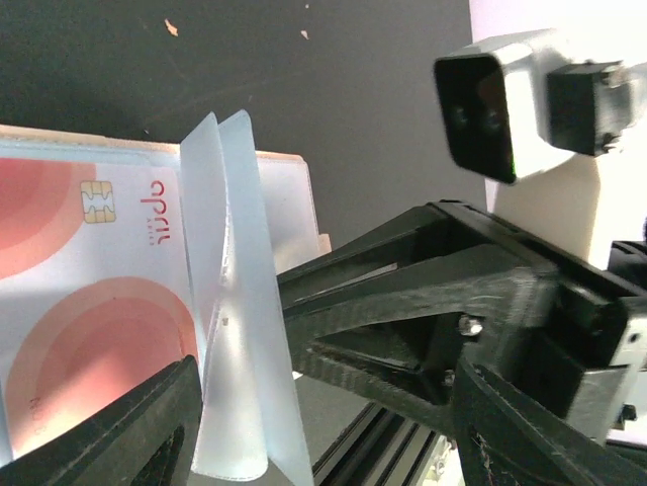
nearest to cam (point 292,171|point 572,83): Point 572,83.
nearest to cam (point 336,15|point 9,94): Point 9,94.
nearest to cam (point 458,296|point 380,21): Point 458,296.
point 127,84 depth value: 12.6 centimetres.
straight-line distance point 336,15 to point 9,94: 20.0 centimetres.
